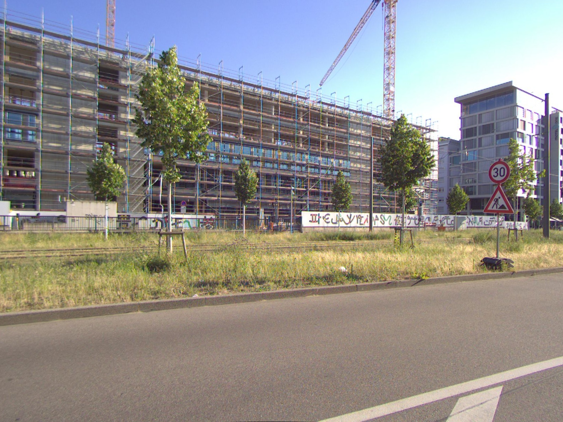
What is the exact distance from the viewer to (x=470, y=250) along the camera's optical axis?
1239cm

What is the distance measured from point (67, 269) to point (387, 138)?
12204mm

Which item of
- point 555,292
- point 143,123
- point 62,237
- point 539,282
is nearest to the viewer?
point 555,292

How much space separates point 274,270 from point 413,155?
8817mm

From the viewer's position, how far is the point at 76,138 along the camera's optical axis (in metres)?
38.8

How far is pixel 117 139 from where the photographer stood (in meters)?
41.1

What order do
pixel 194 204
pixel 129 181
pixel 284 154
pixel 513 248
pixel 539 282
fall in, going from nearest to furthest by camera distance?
pixel 539 282 < pixel 513 248 < pixel 129 181 < pixel 194 204 < pixel 284 154

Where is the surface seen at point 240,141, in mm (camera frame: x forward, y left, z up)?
(48330, 5740, 9373)

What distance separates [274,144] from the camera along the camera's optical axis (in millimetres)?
51988

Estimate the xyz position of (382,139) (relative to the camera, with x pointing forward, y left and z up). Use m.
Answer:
(15.40, -4.46, 3.06)

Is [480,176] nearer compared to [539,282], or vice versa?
[539,282]

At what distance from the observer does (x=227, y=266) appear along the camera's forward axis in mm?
8468

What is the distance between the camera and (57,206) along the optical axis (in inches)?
1483

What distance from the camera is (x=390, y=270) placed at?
8073 mm

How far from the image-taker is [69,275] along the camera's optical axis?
753cm

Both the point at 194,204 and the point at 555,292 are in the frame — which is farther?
the point at 194,204

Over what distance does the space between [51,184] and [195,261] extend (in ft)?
120

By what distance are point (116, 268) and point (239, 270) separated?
2.82 metres

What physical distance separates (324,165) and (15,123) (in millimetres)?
41966

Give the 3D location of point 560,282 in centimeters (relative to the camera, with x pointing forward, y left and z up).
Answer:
(802, -639, -157)

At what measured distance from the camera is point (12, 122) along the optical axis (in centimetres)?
3420

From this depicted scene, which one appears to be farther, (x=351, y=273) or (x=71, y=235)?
(x=71, y=235)

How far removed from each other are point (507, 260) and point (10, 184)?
137ft
